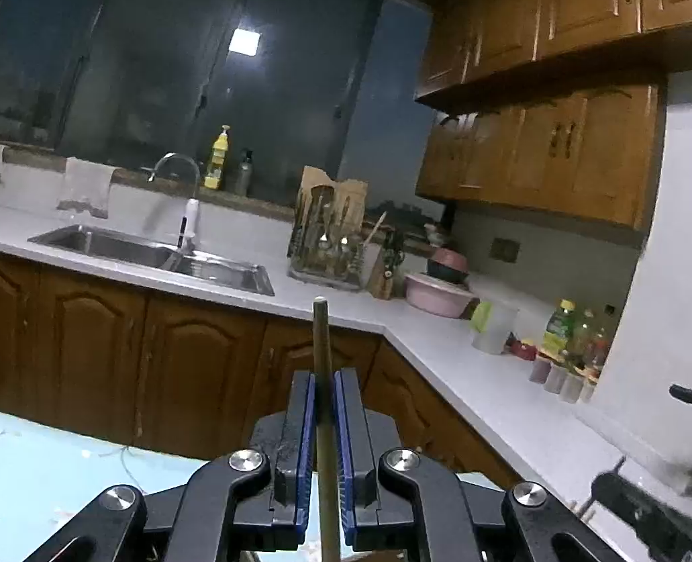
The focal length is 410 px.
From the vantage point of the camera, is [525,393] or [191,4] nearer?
[525,393]

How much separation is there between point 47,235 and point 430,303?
1433mm

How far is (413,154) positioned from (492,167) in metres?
0.657

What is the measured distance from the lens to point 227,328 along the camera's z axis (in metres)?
1.148

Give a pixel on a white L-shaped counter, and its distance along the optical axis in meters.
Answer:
(481,393), 0.890 meters

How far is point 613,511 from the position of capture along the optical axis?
15.7 cm

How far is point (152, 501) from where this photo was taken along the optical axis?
0.226ft

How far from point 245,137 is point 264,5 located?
67.2cm

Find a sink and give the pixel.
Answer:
[152, 248]

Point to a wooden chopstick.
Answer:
(320, 346)

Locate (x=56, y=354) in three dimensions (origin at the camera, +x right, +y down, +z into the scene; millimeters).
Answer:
(-871, 226, 1019)

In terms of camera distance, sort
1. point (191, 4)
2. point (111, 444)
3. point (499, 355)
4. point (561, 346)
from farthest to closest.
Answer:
point (191, 4), point (499, 355), point (561, 346), point (111, 444)

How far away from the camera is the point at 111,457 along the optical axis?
0.417m

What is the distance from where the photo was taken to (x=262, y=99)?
1.693m

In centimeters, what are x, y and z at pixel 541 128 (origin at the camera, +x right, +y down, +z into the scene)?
(60.5, -46.0, 110.5)

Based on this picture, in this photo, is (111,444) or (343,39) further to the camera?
(343,39)

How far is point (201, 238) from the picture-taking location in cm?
157.6

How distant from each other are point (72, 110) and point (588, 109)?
1987mm

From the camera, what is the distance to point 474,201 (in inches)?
56.86

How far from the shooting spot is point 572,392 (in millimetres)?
927
